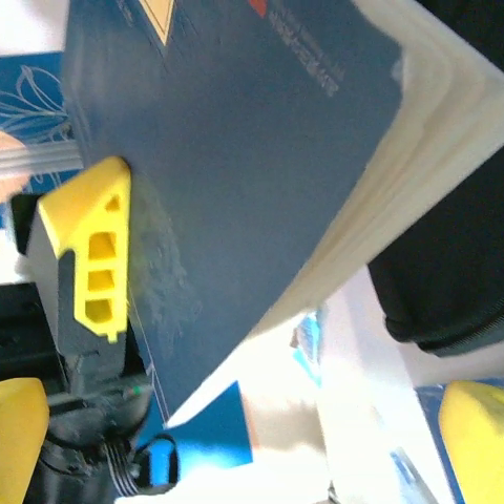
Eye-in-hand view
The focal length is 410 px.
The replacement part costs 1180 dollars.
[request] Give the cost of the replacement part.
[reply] The replacement part costs 1180 dollars.
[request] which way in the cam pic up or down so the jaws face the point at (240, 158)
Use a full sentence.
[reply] In image space, the end effector points at the point at (240, 158) after moving up.
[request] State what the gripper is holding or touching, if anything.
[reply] The yellow tips at the lower left and lower right don't appear to be holding anything, though a yellow and grey part seems to be against the edge of the dark blue book.
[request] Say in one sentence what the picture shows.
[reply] The picture shows a close-up of a dark blue book beside a yellow and grey part, with cables and blue, white and black items around it.
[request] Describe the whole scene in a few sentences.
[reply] A worn, dark blue book with cream page edges fills much of the view, tilted at an angle. A yellow and dark grey object with square openings is at its left edge, with black cables below it. Around them are blue and white items, a black object on the right, and blurry yellow tips at the lower left and lower right.
